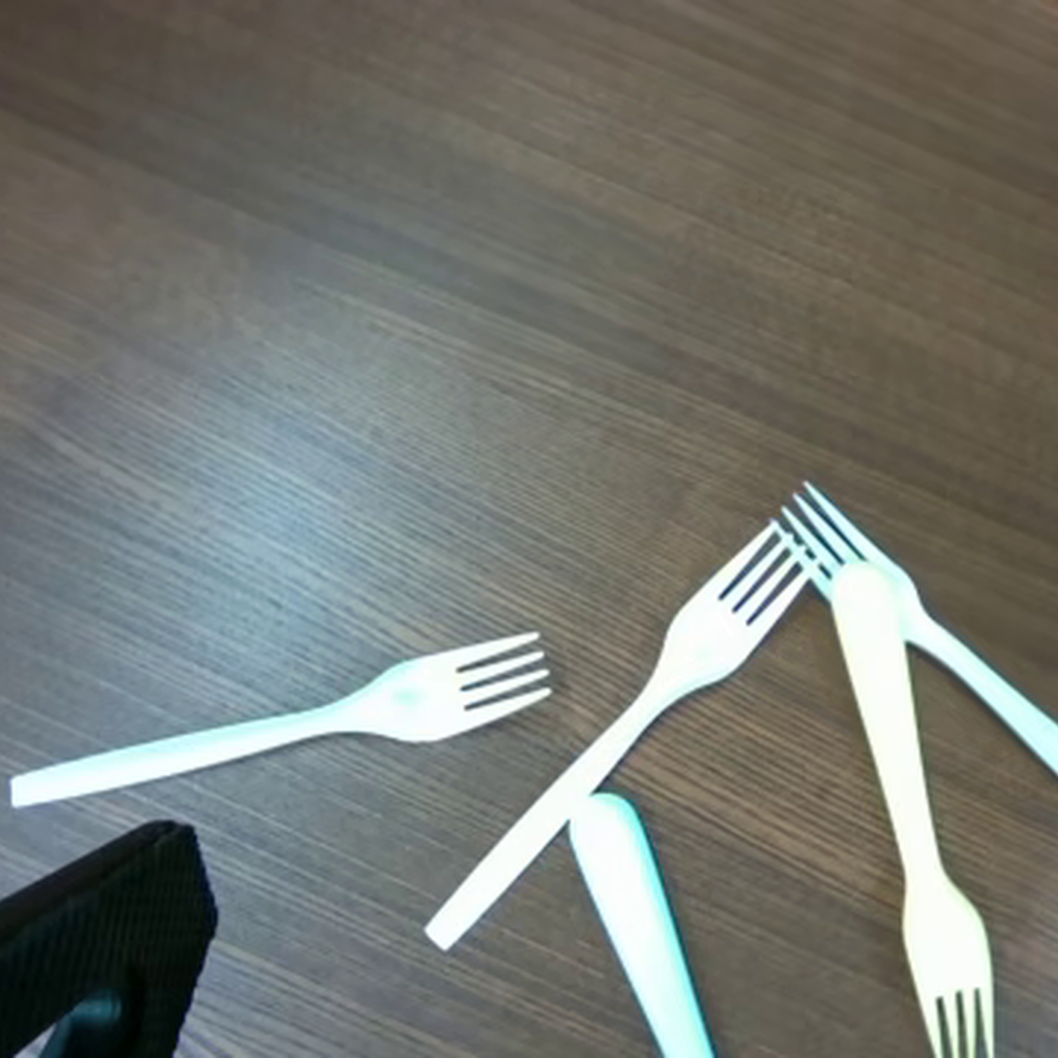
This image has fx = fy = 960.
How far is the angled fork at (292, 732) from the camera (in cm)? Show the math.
True size: about 16.8 cm
Edge pixels: (12, 802), (546, 669)
Size in the image = sqrt((546 - 12)^2 + (802 - 669)^2) = 550 px
Depth = focal length * true size / size in the image = 960 * 16.8 / 550 = 29.3 cm
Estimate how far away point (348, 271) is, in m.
0.35
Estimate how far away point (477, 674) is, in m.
0.31
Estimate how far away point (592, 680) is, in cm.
31.9
